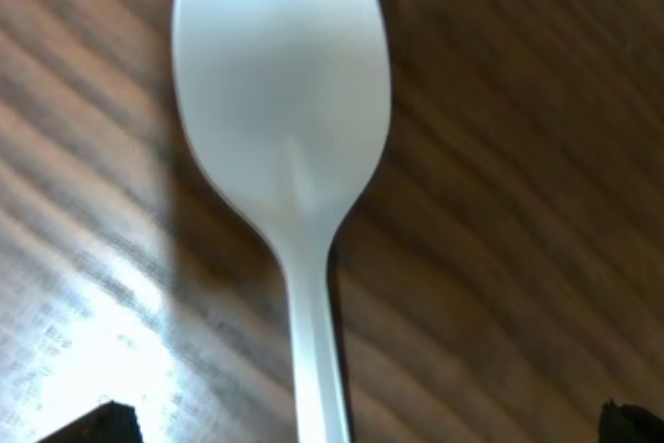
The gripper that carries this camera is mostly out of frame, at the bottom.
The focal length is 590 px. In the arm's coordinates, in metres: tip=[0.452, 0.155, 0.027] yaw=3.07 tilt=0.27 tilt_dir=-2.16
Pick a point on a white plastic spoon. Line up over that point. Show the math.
White plastic spoon: at (278, 24)
Going straight down, the gripper lands at: (339, 347)
Gap right in the image ~ -0.012 m
Gap up in the image ~ 0.067 m
Image right, in the arm's axes = (cos(yaw), sin(yaw)) = (cos(3.07), sin(3.07)) = (-0.997, 0.072)
Image up, in the arm's axes = (-sin(yaw), cos(yaw)) = (-0.072, -0.997)
Move = gap right * image right + gap up * image up = -0.012 * (-0.997, 0.072) + 0.067 * (-0.072, -0.997) = (0.007, -0.068) m
Target = tip + move = (0.452, 0.155) + (0.007, -0.068) = (0.459, 0.087) m
Distance to move = sqrt(0.007**2 + (-0.068)**2) = 0.068 m
Lined up already (within 0.02 m)? 0.068 >= 0.02, so no
